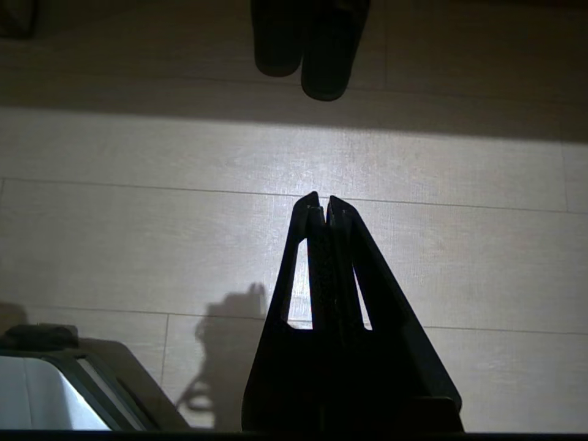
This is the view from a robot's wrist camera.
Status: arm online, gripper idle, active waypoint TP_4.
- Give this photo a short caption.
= Gripper above a wooden floor
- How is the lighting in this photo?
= It is dim and uneven, with a brighter patch in the middle and dark shadow along the top.
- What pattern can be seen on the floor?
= The floor has thin dark seams between pale planks with a faint wood grain.
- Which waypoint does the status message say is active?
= TP_4
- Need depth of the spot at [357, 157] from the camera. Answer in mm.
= 655
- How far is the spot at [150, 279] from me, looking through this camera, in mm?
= 608
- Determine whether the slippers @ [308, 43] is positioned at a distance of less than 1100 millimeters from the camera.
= Yes.
